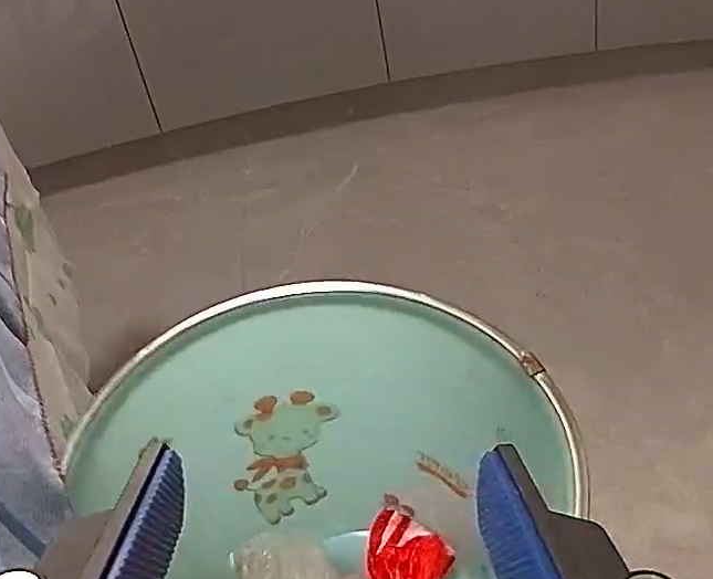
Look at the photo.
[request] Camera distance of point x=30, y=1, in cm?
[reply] 98.9cm
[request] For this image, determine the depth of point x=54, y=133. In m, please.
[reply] 1.162m
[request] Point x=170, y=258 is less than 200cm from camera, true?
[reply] Yes
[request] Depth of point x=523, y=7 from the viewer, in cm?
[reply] 111.9cm
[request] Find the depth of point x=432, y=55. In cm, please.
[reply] 116.8cm
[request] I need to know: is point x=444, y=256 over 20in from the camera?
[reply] Yes
